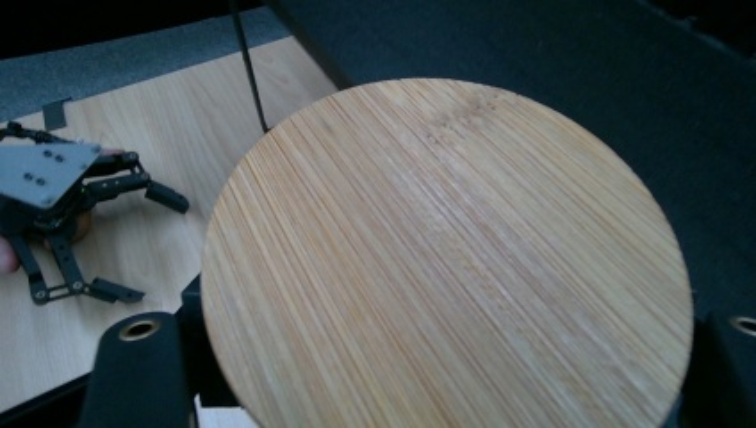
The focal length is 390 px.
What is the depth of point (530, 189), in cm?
7.5
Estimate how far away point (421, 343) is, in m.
0.061
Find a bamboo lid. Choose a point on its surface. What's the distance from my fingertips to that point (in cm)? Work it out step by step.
Where the fingertips would meet: at (408, 236), depth ≈ 11.2 cm
Bamboo lid: at (446, 248), depth ≈ 6.9 cm
Ahead = object depth - fingertip depth = 6.9 - 11.2 = -4.3 cm
Right of the fingertips ≈ 0.4 cm
Down from the fingertips ≈ 0.0 cm
Straight-line distance = √(ahead² + right² + down²) = √((-4.3)² + 0.4² + 0.0²) = 4.3 cm
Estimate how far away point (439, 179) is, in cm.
7.7
